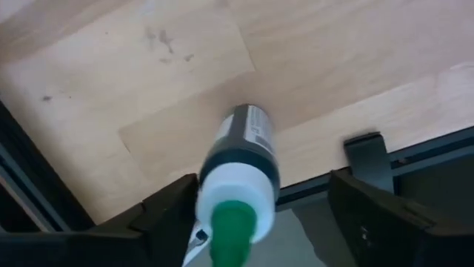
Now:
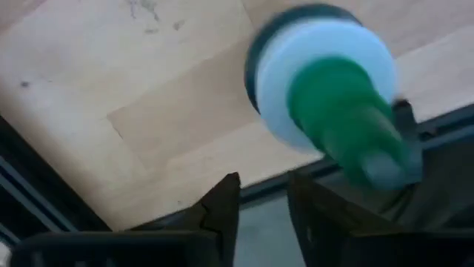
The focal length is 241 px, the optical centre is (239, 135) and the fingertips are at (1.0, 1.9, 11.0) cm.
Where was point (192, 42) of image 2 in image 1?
[198, 73]
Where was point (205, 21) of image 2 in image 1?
[212, 56]
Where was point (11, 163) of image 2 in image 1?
[23, 169]
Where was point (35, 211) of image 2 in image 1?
[36, 214]
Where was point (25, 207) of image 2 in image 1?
[24, 210]
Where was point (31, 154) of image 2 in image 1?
[41, 161]
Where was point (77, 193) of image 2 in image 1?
[77, 199]
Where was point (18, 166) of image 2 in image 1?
[28, 172]
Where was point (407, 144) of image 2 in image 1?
[377, 170]
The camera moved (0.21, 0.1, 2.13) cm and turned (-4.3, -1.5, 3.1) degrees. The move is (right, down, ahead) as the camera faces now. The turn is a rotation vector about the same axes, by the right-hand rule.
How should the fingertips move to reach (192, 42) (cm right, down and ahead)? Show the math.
In image 1: (198, 73)
Lens distortion: small
Corrected for the turn = (198, 73) rotated by (4.3, 1.5, -3.1) degrees = (200, 56)
Disparity in y = 56 - 42 = 14 px
Pixels from centre = 56 - 135 = -79 px
Depth = (focal length * move down - pixels from centre * move ahead) / disparity = (241 * 0.1 - (-79) * 2.13) / 14 = (24.1 - (-168.27)) / 14 = 192.37 / 14 = 13.7 cm
Right of the camera = (x - centre x) * depth / focal length = (192 - 239) * 13.7 / 241 = -2.7 cm
Down from the camera = (y - centre y) * depth / focal length = (42 - 135) * 13.7 / 241 = -5.3 cm
From the fingertips = (right, down, depth) - fingertips = (-2.7, -5.3, 13.7) - (1.0, 1.9, 11.0) = (-3.7, -7.2, 2.7) cm
If I closed now, would that point be between the fingertips? no
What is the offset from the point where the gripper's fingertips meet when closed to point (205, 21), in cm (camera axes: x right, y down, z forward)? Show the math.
In image 1: (212, 56)
Lens distortion: small, but the point shifts too little to triangulate reliably
Estimated depth ≈ 13.4 cm
Right of the camera = (x - centre x) * depth / focal length = (205 - 239) * 13.4 / 241 = -1.9 cm
Down from the camera = (y - centre y) * depth / focal length = (21 - 135) * 13.4 / 241 = -6.3 cm
From the fingertips = (right, down, depth) - fingertips = (-1.9, -6.3, 13.4) - (1.0, 1.9, 11.0) = (-2.9, -8.2, 2.4) cm
If I closed now, would that point be between the fingertips? no
